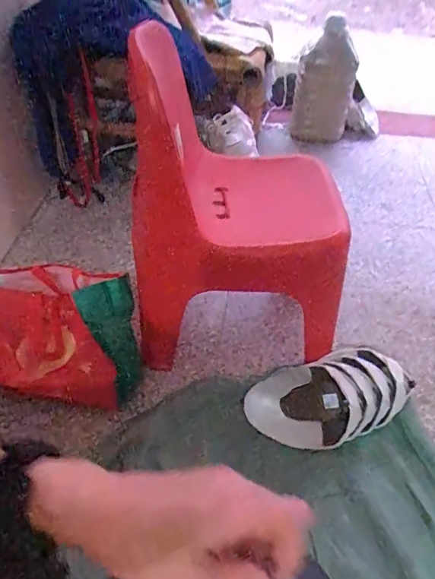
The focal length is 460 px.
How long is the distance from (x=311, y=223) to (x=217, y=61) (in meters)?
0.856

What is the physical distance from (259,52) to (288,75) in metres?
0.447

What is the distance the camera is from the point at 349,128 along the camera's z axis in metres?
1.896

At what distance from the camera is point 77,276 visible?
3.218 feet

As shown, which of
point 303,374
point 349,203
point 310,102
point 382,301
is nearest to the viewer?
point 303,374

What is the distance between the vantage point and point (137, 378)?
3.090 feet

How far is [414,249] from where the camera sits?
1.323 meters

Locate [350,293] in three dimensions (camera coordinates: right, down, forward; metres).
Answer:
(0.332, 0.010, 1.144)

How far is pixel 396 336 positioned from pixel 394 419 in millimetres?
257

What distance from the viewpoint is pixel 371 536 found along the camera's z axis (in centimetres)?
73.6

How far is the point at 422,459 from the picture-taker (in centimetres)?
83.4

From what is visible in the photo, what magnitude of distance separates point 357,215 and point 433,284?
0.358m

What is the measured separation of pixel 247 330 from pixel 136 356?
0.275 meters

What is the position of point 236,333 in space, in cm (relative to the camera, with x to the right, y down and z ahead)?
(4.3, 10.2, 105.2)

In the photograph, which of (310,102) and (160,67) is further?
(310,102)

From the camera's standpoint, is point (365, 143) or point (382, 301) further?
point (365, 143)

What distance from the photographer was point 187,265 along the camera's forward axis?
0.801 m

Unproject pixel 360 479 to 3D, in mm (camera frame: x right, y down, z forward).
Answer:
(251, 333, 801)

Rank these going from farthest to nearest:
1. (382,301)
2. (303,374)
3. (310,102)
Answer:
(310,102), (382,301), (303,374)

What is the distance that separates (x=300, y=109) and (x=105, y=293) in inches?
49.48

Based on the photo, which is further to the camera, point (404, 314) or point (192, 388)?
point (404, 314)

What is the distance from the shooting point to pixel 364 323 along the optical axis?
3.565ft

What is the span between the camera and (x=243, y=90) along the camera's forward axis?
5.401ft
